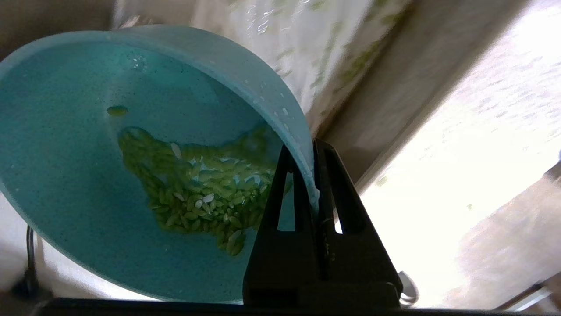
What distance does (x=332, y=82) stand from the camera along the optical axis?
0.430m

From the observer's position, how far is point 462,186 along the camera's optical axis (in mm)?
269

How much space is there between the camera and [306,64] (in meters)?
0.421

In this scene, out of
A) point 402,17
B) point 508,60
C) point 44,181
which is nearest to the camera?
point 44,181

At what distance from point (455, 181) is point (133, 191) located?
0.271 metres

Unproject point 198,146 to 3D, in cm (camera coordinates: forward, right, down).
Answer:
(14.9, -4.4, -0.7)

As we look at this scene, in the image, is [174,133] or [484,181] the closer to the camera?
[174,133]

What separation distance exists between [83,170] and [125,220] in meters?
0.034

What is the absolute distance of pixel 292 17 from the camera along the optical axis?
39.1cm

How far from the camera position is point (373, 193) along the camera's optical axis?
281 mm

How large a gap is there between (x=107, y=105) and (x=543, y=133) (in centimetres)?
32.2

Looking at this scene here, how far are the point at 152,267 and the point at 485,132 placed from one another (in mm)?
270

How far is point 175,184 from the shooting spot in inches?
6.10

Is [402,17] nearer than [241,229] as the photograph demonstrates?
No

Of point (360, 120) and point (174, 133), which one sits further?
point (360, 120)

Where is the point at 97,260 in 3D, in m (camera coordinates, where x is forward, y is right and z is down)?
(0.138, -0.092, 0.050)

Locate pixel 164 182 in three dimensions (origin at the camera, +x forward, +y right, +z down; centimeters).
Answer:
(15.6, -6.6, 1.3)

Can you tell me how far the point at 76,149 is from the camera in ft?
0.444

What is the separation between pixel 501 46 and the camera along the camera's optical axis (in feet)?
0.659

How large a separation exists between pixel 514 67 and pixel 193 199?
0.246 m

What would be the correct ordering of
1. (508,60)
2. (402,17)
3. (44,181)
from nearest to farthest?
(44,181), (508,60), (402,17)

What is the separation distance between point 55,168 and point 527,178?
1.184 ft

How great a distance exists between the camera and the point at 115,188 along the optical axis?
0.153 metres
